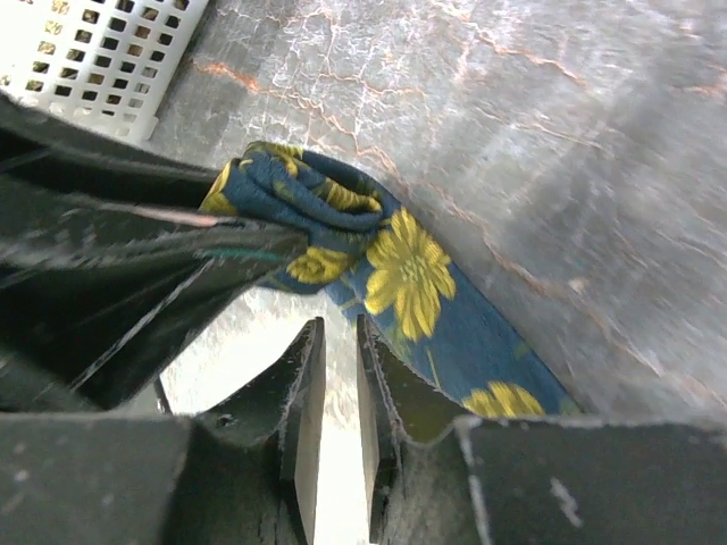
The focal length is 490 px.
<question>Along the viewing direction, how far away is the spot at pixel column 44, row 281? In centimetres, please.</question>
<answer>10.3 cm</answer>
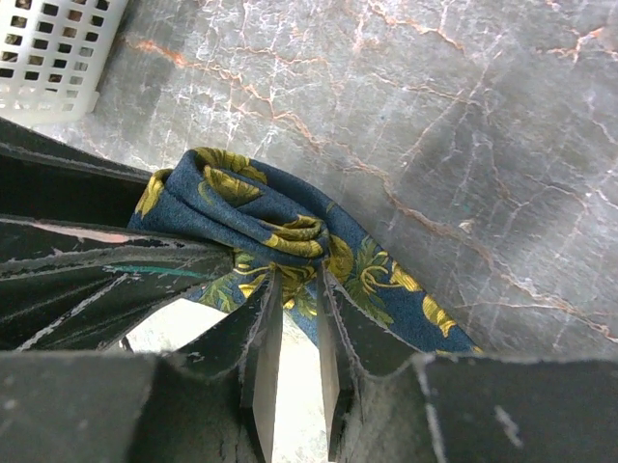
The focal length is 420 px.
<question>Along the viewing direction, how far away is the spot at pixel column 205, row 88? In centimetres, please.</question>
<answer>21.9 cm</answer>
